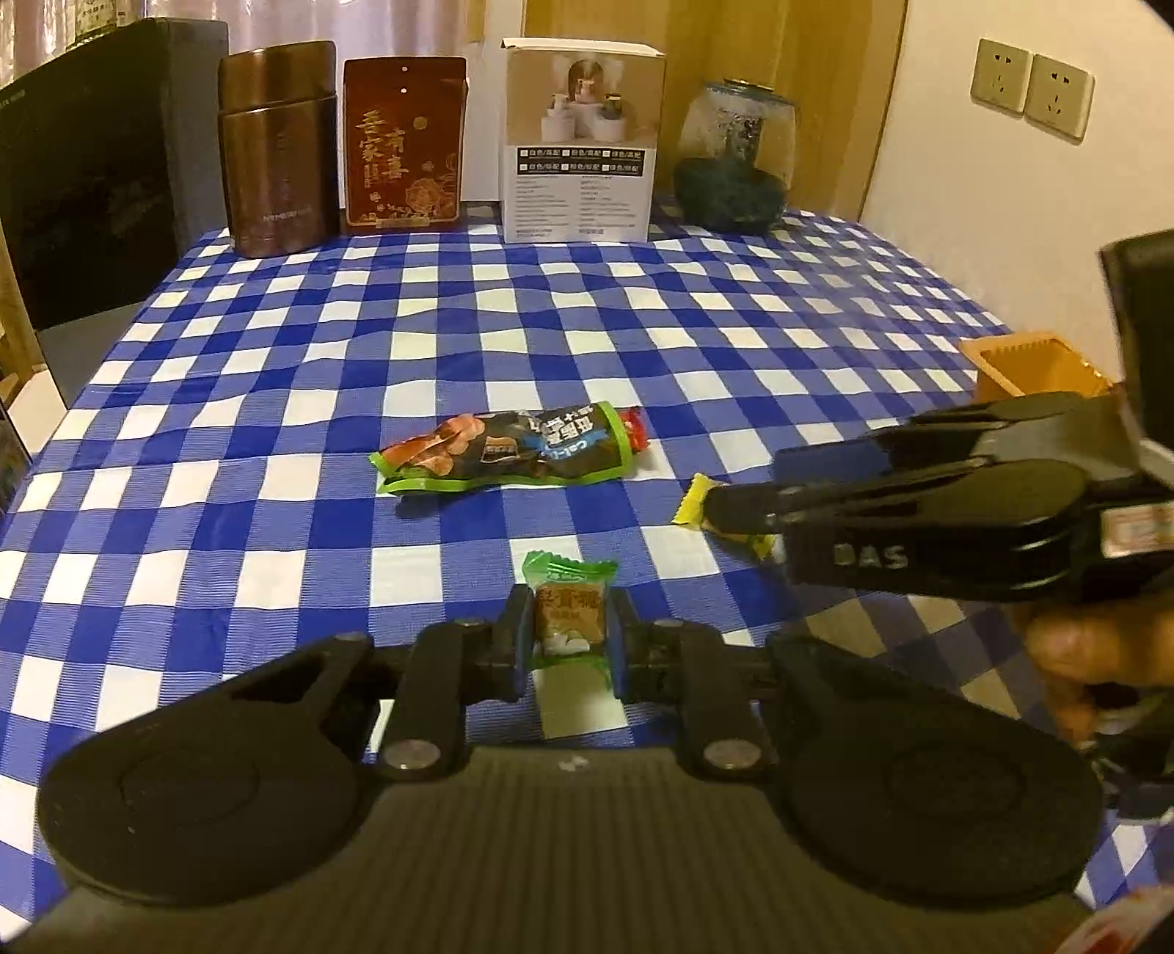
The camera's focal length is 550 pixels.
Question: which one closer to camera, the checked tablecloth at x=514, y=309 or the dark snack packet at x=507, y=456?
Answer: dark snack packet

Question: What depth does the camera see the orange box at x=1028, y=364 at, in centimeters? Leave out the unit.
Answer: 28.9

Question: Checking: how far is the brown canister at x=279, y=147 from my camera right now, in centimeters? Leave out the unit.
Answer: 35.2

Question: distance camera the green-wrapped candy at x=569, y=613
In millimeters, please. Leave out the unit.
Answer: 139

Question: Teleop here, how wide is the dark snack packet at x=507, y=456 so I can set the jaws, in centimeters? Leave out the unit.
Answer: 3.1

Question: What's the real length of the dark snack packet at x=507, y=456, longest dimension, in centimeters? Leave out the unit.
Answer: 11.8

